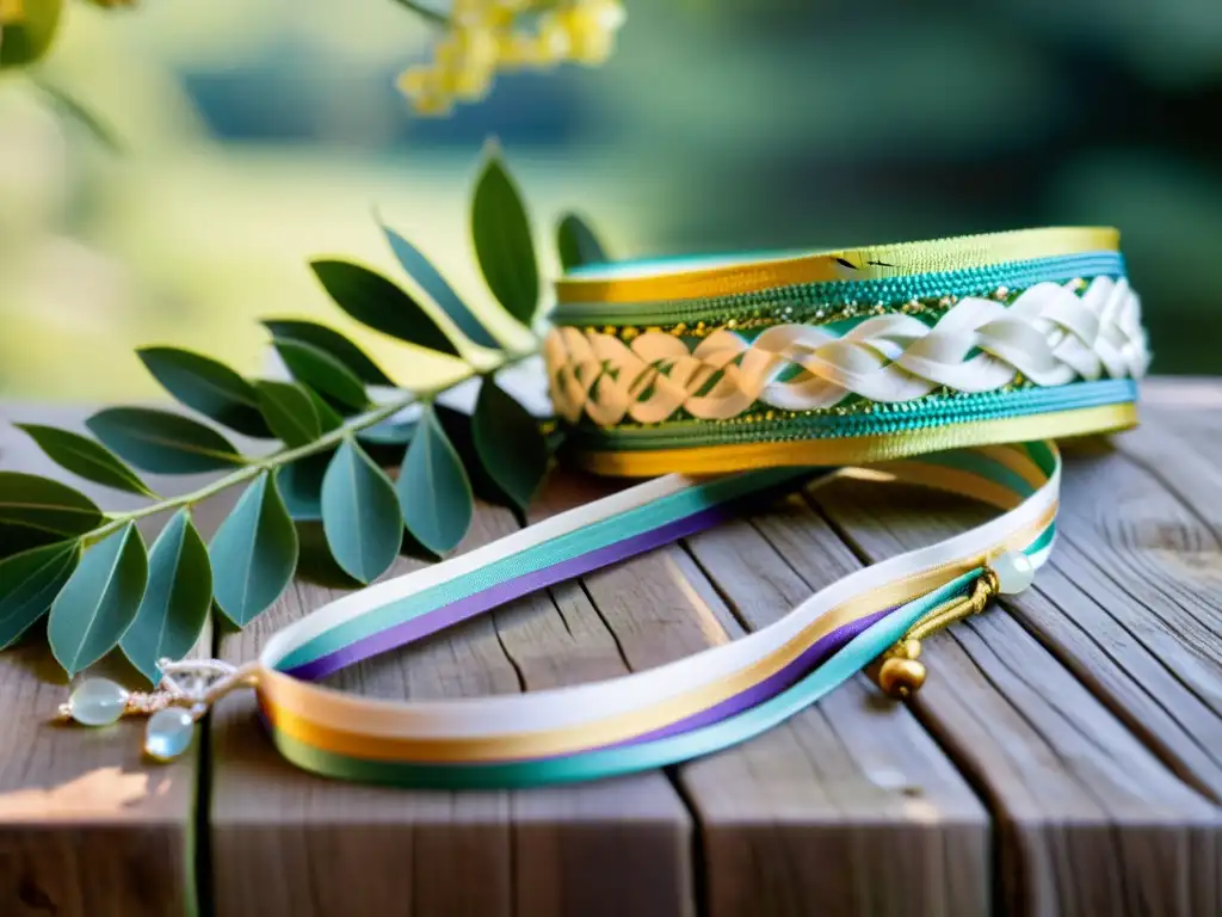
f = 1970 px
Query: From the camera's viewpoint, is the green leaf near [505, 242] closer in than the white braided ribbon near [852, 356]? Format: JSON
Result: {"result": false}
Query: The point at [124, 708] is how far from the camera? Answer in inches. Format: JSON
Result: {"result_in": 9}
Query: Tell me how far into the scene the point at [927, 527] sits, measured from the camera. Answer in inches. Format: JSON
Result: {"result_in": 11}
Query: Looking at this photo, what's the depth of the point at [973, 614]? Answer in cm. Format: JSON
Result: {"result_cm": 26}
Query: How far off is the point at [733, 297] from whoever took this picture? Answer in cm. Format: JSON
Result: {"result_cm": 28}
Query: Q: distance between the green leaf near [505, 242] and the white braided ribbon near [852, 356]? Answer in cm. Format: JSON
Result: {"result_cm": 7}
